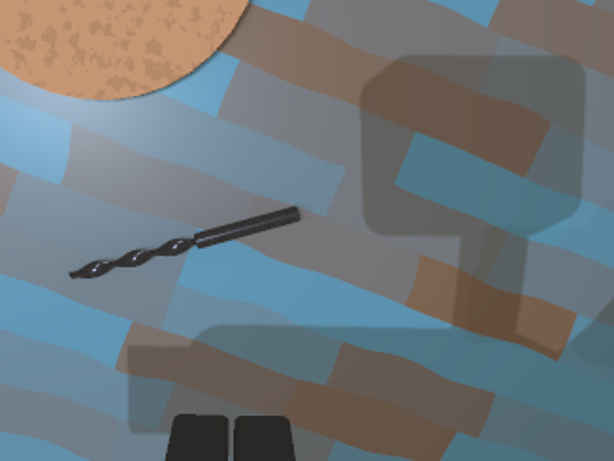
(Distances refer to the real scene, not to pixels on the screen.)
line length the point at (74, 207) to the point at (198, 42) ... 5.6cm
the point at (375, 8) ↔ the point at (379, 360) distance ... 9.9cm
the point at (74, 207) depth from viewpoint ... 18.1cm
